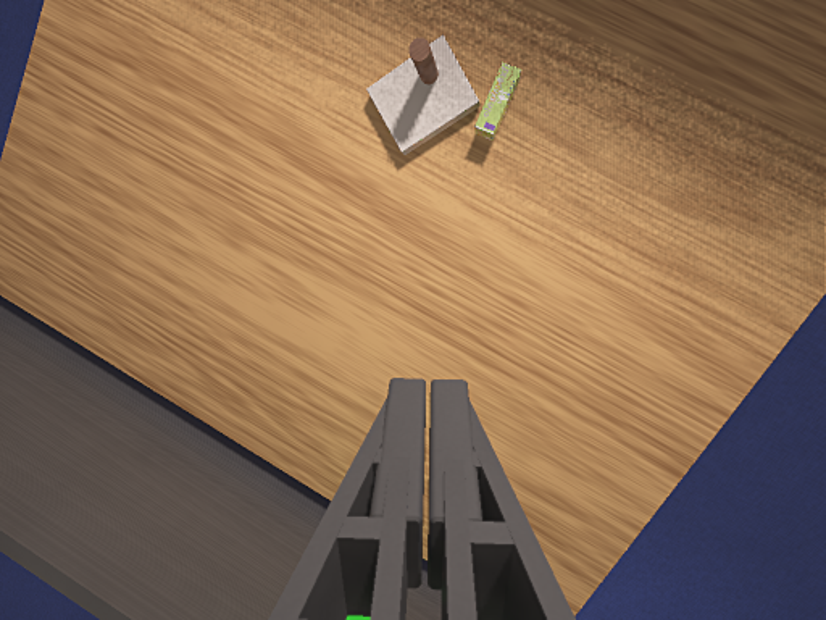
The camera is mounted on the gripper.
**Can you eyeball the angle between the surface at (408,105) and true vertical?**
Approx. 90°

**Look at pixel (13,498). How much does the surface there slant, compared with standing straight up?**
Approx. 0°

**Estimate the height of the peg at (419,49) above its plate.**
Approx. 6.0 cm

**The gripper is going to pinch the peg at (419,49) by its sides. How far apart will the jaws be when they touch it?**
Approx. 1.9 cm

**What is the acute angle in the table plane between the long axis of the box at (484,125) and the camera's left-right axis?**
Approx. 66°

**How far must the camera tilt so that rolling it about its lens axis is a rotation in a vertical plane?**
Approx. 76°

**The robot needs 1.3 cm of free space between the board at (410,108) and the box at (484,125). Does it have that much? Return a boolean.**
False

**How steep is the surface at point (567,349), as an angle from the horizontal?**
Approx. 0°

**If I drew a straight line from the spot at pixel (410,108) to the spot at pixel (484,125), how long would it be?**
Approx. 8.1 cm

